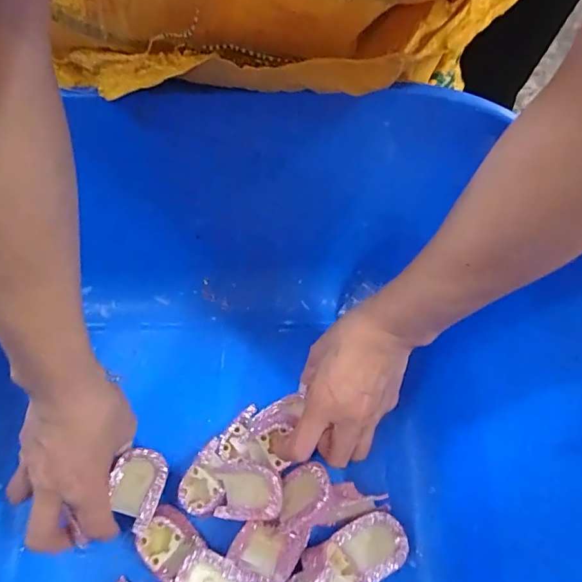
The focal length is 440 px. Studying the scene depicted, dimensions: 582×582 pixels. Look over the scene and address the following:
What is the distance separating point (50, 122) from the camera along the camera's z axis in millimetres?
211

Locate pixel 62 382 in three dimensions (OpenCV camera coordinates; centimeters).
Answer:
(-13.3, 5.3, 25.4)

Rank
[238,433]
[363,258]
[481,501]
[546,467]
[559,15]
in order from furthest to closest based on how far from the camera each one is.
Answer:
[559,15] > [363,258] > [238,433] > [481,501] > [546,467]

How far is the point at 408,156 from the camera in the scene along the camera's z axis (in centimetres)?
33.6

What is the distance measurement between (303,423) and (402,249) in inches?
6.81

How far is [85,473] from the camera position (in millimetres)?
282

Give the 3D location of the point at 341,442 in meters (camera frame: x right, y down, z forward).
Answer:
(0.037, 0.110, 0.321)

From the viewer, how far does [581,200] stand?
0.203 metres

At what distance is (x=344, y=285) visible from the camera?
0.414 meters

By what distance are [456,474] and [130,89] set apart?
351mm

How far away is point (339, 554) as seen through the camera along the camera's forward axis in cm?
31.8

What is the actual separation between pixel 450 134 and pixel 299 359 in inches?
8.61

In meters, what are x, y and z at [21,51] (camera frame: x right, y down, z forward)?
(-0.113, -0.101, 0.184)

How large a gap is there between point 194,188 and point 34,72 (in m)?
0.176

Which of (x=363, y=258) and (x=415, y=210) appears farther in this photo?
(x=363, y=258)

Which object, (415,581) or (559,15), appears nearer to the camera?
(415,581)

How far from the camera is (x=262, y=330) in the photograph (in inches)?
16.21

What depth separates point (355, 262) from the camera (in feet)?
1.311

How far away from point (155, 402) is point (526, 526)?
0.290 metres

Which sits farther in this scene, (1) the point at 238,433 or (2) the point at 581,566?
(1) the point at 238,433

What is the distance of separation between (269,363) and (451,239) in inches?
7.99

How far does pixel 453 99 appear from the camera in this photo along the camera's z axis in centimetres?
30.2

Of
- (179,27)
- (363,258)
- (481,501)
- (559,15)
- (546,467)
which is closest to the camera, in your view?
(179,27)
